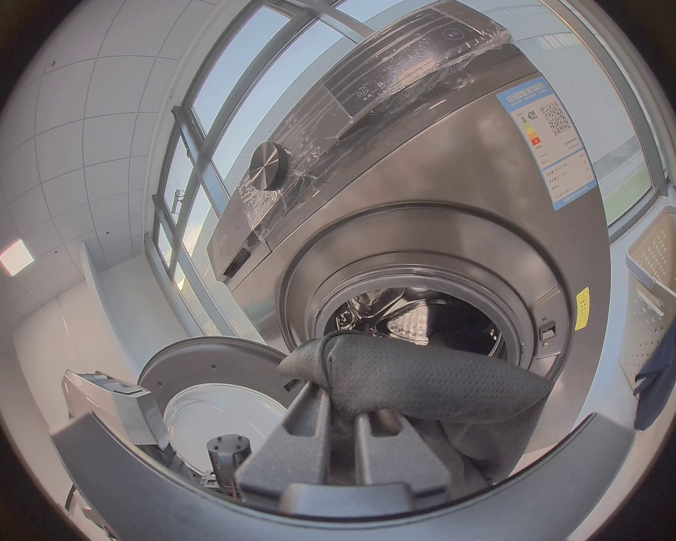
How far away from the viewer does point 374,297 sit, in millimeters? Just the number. 577
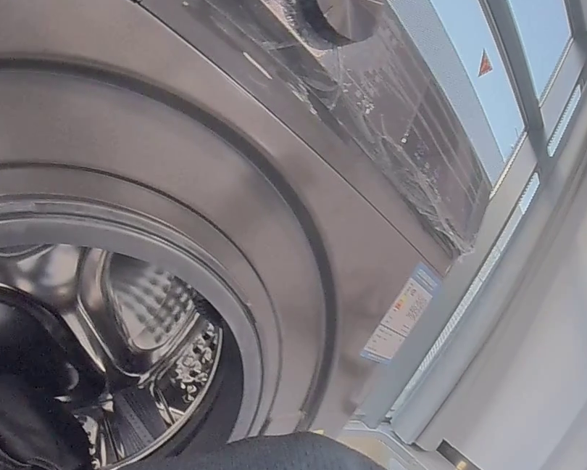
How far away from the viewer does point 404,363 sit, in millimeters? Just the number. 1986
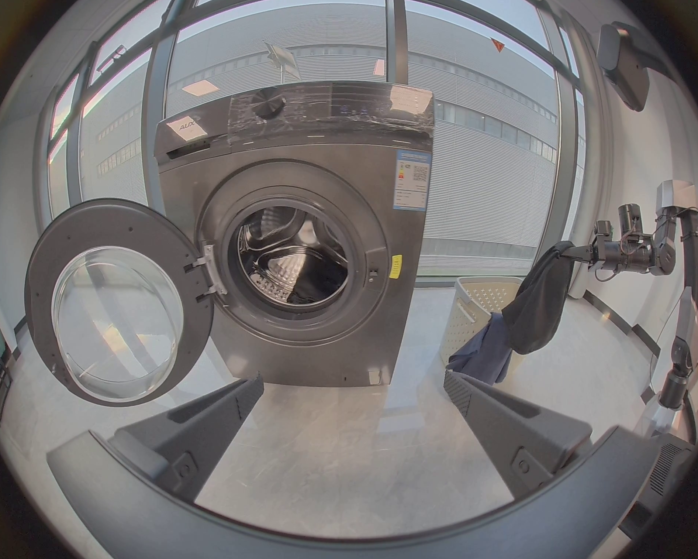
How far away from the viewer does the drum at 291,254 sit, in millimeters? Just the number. 698
